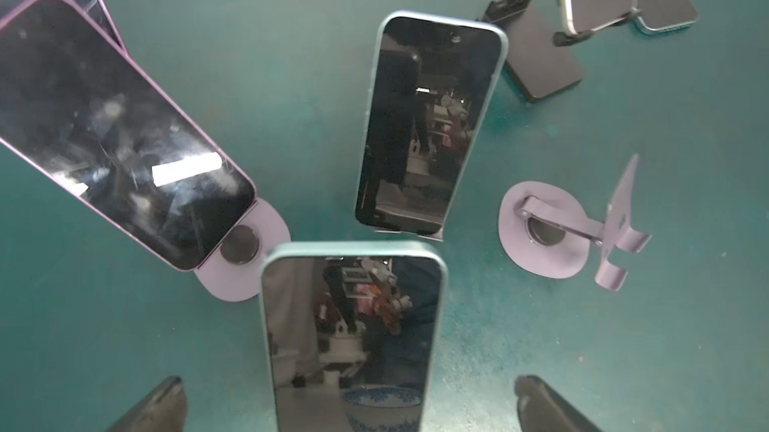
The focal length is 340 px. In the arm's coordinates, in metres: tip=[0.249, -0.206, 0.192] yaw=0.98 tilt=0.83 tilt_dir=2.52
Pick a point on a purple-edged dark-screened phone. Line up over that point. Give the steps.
Purple-edged dark-screened phone: pixel (44, 82)
Going straight down, the gripper lands at: (340, 379)
Gap right in the picture ≈ -0.151 m
Gap up in the picture ≈ 0.130 m
Picture right, in the arm's axes = (cos(yaw), sin(yaw)) = (cos(0.98), sin(0.98)) = (0.557, 0.830)
Picture up, in the arm's axes = (-sin(yaw), cos(yaw)) = (-0.830, 0.557)
Move = gap right × picture right + gap up × picture up = -0.151 × (0.557, 0.830) + 0.130 × (-0.830, 0.557) = (-0.192, -0.053) m
Goal = tip + move = (0.249, -0.206) + (-0.192, -0.053) = (0.057, -0.259) m
Distance to move = √((-0.192)² + (-0.053)²) = 0.199 m
Lined up before the move (within 0.02 m)? 0.199 ≥ 0.02, so no
